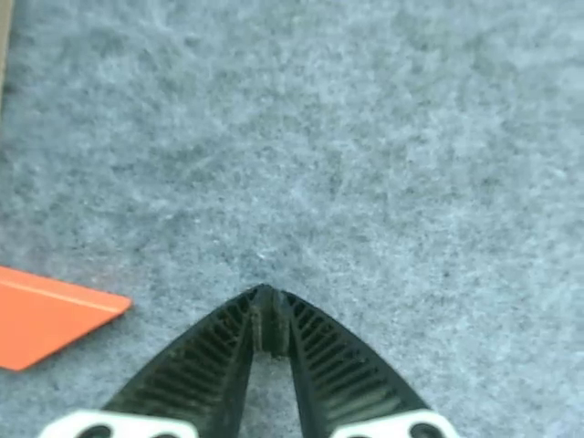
Operator: camera to the table located at (383,138) distance pls
I need it in centimeters. Digits only.
Robot: 10.9
Operator: please estimate depth for pixel (3,267)
I need it in centimeters. Digits only.
Robot: 11.4
Operator: Where along the depth axis is pixel (375,256), counting from the camera, in centimeters? Digits only.
Robot: 11.5
Operator: Can you estimate how far the table located at (383,138) is from pixel (150,158), in centimeters? Digits only.
Robot: 6.2
Operator: Tell me the distance from the camera to pixel (240,309). I need it in centimeters. Digits only.
Robot: 10.7
Operator: How distant is pixel (244,136) from pixel (240,309), in centimeters? Digits only.
Robot: 4.5
Operator: Could you estimate how far pixel (150,158) is from the camera, in centimeters? Digits only.
Robot: 10.9
